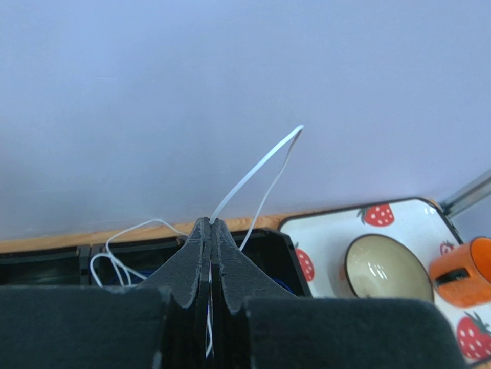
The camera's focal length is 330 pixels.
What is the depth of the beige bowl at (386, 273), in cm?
47.4
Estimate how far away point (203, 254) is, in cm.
10.1
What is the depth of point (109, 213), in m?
0.41
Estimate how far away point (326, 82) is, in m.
0.31
